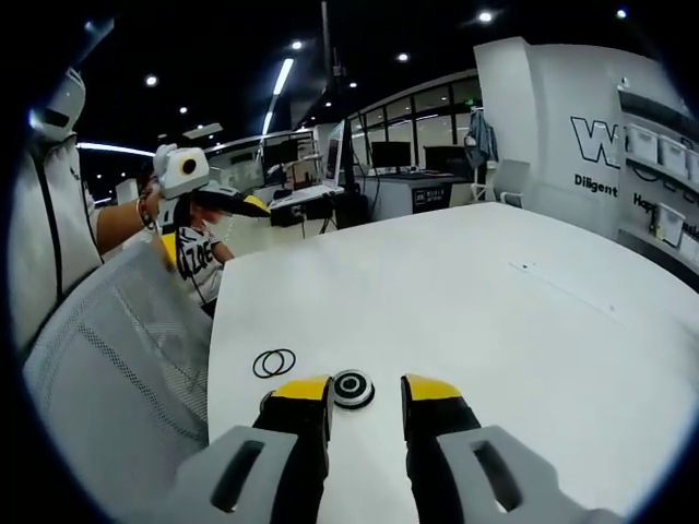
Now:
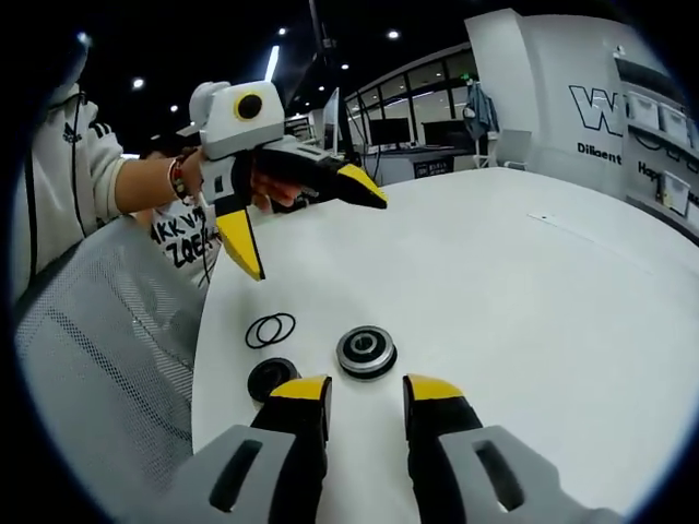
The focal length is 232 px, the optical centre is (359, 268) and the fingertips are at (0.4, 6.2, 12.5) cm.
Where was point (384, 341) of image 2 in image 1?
[366, 383]
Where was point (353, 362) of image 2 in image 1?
[342, 398]
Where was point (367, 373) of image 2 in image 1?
[354, 406]
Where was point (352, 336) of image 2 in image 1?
[341, 377]
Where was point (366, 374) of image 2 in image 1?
[353, 406]
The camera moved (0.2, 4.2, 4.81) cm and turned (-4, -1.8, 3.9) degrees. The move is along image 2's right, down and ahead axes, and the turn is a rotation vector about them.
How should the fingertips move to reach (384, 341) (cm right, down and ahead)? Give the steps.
In image 1: (366, 383)
Lens distortion: too large to triangulate
Depth by eye ~ 15.8 cm
Right of the camera ~ 1.8 cm
Down from the camera ~ 5.2 cm
From the fingertips = (right, down, depth) - fingertips = (1.8, 5.2, 15.8) - (0.4, 6.2, 12.5) = (1.4, -1.0, 3.3) cm
Would the fingertips close on that exact spot? no
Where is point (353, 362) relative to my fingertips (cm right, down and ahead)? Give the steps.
In image 1: (342, 398)
Lens distortion: too large to triangulate
Depth by eye ~ 14.8 cm
Right of the camera ~ -0.4 cm
Down from the camera ~ 6.4 cm
From the fingertips = (right, down, depth) - fingertips = (-0.4, 6.4, 14.8) - (0.4, 6.2, 12.5) = (-0.8, 0.2, 2.3) cm
Would the fingertips close on that exact spot? no
